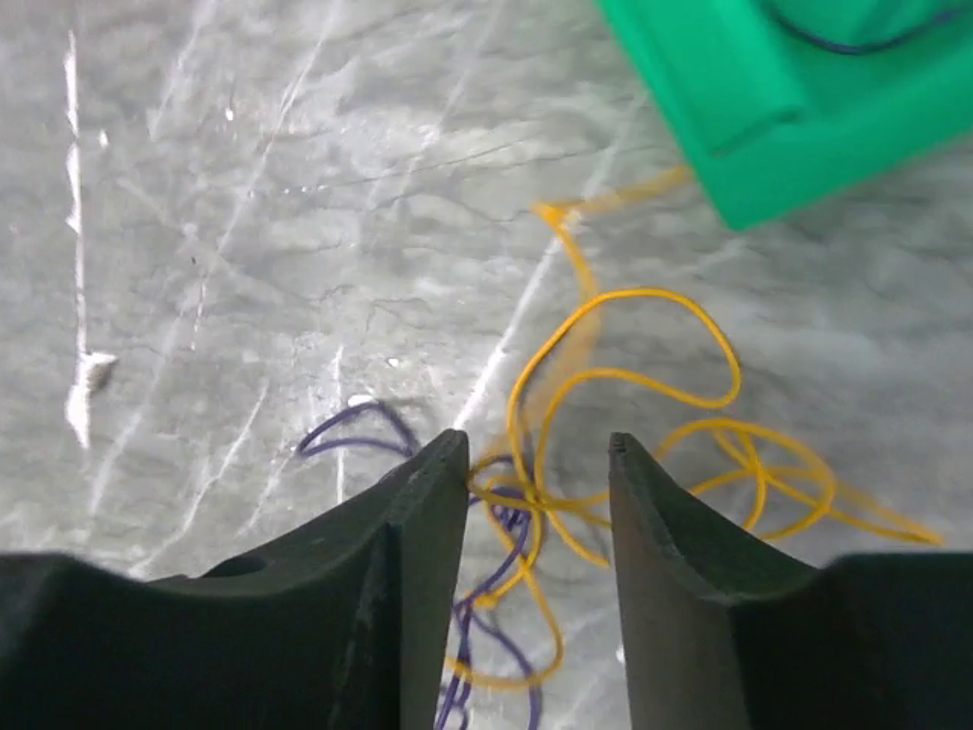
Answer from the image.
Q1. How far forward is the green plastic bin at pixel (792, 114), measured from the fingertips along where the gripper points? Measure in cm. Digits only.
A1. 2.3

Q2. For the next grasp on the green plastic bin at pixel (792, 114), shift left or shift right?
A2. right

